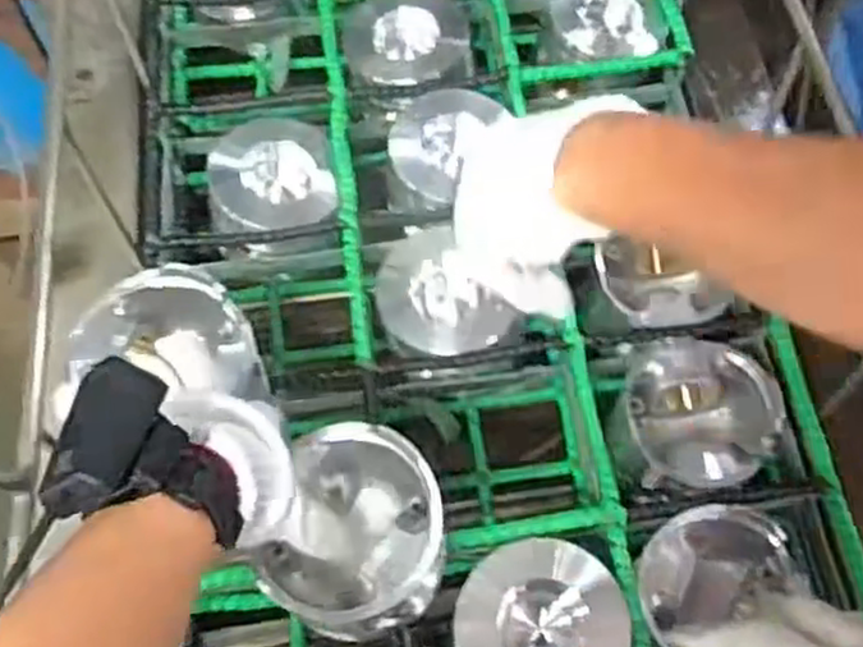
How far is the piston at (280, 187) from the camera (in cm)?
74.8
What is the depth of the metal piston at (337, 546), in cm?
53.3
